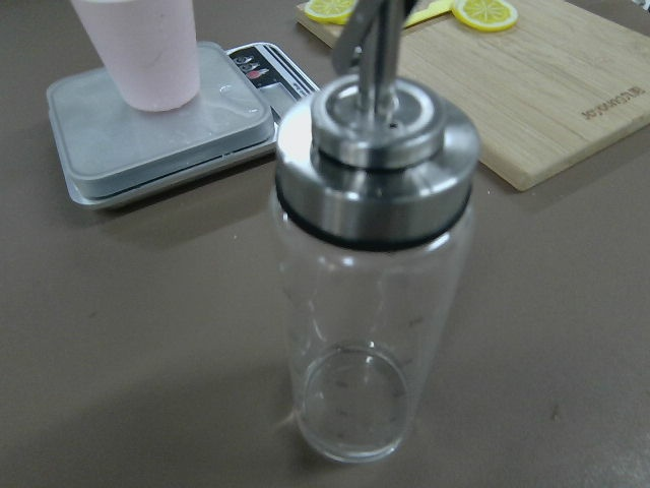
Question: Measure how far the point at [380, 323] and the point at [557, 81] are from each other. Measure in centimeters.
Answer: About 34.7 centimeters apart.

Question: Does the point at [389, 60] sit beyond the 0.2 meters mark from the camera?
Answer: No

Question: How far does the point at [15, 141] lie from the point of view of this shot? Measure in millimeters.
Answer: Looks like 390 millimeters.

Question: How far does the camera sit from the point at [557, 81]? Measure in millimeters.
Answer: 390 millimeters.

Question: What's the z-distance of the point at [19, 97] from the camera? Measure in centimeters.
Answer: Approximately 43.5 centimeters.

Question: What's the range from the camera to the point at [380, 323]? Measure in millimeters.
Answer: Roughly 136 millimeters.

